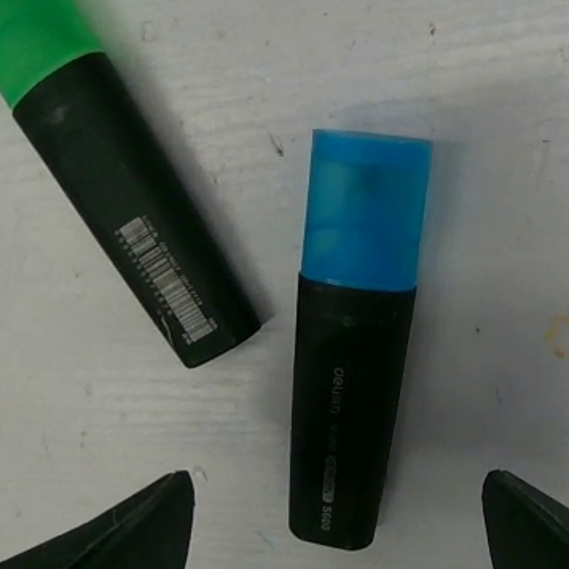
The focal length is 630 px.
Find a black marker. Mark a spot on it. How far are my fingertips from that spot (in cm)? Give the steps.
Where the fingertips would meet: pixel (336, 455), depth: about 14.9 cm
Black marker: pixel (31, 35), depth: about 13.5 cm
Forward = object depth - fingertip depth = 13.5 - 14.9 = -1.4 cm
Right of the fingertips: about -6.6 cm
Down from the fingertips: about -9.3 cm
Straight-line distance = sqrt(forward^2 + right^2 + down^2) = sqrt((-1.4)^2 + (-6.6)^2 + (-9.3)^2) = 11.5 cm
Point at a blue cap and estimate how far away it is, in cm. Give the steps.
Position in the image: (367, 179)
Opposite edges: (356, 287), (374, 136)
Span in pixels = sqrt((374 - 356)^2 + (287 - 136)^2) = 152 px
True span: about 3.1 cm
Distance = focal length * true span / span in pixels = 630 * 3.1 / 152 = 12.8 cm
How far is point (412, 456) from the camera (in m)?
0.167
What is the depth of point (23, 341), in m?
0.180
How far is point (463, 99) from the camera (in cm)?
13.5
